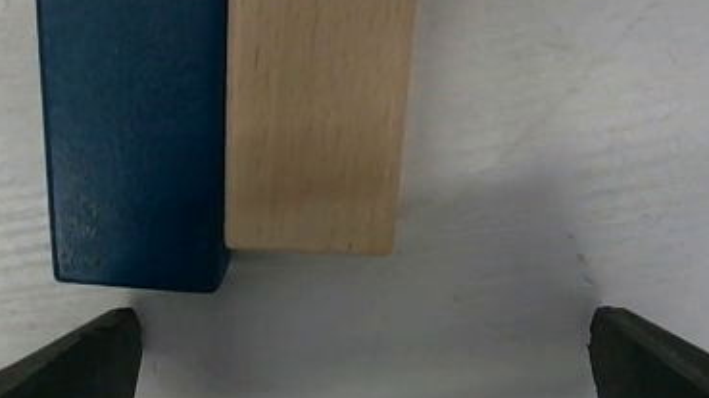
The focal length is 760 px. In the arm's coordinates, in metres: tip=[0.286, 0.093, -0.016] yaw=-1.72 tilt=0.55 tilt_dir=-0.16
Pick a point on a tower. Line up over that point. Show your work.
Tower: pixel (304, 74)
Where the gripper would land: (369, 309)
Gap right in the image ≈ -0.010 m
Gap up in the image ≈ 0.048 m
Image right, in the arm's axes = (cos(yaw), sin(yaw)) = (cos(-1.72), sin(-1.72)) = (-0.149, -0.989)
Image up, in the arm's axes = (-sin(yaw), cos(yaw)) = (0.989, -0.149)
Move = gap right * image right + gap up * image up = -0.010 * (-0.149, -0.989) + 0.048 * (0.989, -0.149) = (0.049, 0.003) m
Target = tip + move = (0.286, 0.093) + (0.049, 0.003) = (0.335, 0.096) m
Length of the move = sqrt(0.049^2 + 0.003^2) = 0.049 m
Lined up to begin with (within 0.02 m)? 0.049 >= 0.02, so no
